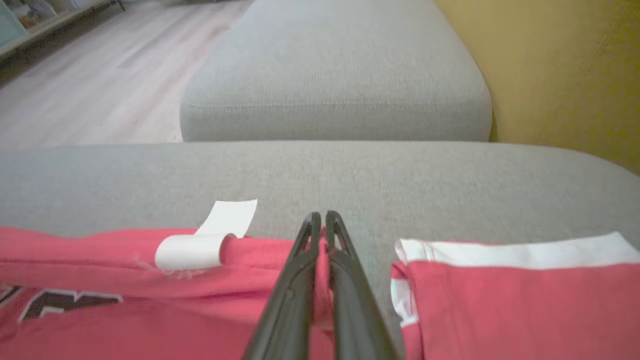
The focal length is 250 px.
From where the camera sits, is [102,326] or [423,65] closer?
[102,326]

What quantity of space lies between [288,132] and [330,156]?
16.5cm

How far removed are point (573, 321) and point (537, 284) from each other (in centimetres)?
2.2

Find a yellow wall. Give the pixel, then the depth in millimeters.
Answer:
[575, 74], 291 millimeters

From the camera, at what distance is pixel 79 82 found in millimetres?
1277

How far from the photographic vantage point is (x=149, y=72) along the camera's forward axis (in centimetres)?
126.2

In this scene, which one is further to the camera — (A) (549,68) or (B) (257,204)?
(A) (549,68)

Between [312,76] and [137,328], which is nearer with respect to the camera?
[137,328]

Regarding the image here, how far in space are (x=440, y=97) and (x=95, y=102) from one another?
4.864ft

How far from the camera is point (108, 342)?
0.134m

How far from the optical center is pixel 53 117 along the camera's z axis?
1.077 metres

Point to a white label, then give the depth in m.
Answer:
(228,215), 0.211 m

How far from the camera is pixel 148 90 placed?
1.143 metres

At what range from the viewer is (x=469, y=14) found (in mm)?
508

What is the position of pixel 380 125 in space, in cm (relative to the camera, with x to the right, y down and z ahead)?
(9.4, -11.7, 38.8)

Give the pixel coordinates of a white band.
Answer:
[501, 255]

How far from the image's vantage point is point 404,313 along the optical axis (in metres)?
0.123

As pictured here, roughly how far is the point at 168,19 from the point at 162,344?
7.944ft

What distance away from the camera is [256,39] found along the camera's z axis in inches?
19.30

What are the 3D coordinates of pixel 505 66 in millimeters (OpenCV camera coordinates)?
(301, -218, 391)
